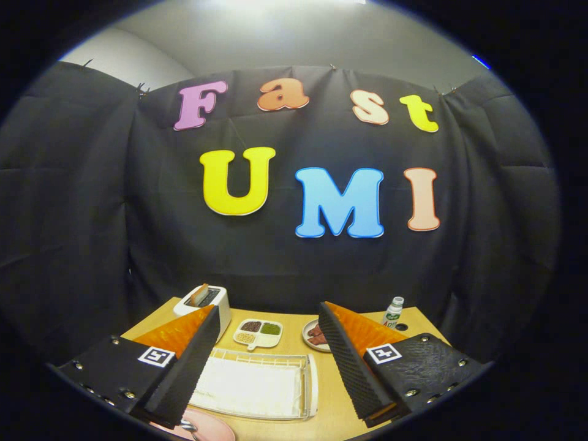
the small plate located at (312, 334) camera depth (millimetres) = 564
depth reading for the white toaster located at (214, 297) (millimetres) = 555
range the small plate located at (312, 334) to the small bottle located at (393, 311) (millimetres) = 277
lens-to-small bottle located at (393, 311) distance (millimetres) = 484
